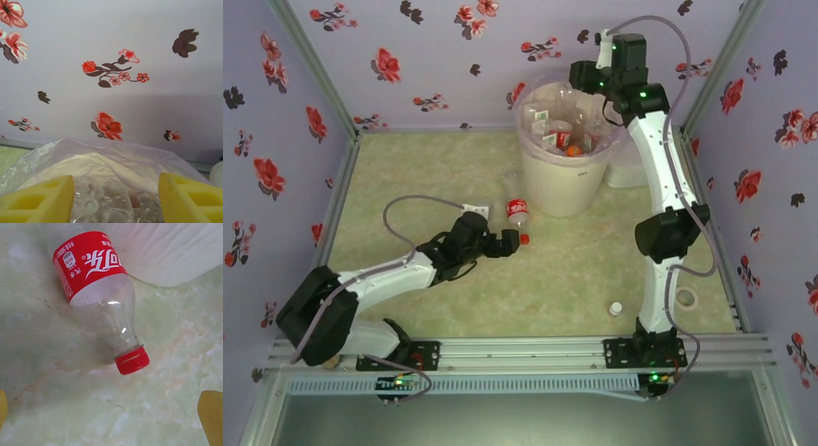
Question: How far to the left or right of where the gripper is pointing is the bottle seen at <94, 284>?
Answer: 0.007 meters to the left

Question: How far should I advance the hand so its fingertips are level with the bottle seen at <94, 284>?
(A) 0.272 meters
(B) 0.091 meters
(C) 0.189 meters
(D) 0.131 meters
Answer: (B) 0.091 meters

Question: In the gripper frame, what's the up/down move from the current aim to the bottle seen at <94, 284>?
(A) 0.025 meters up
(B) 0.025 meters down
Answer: (A) 0.025 meters up

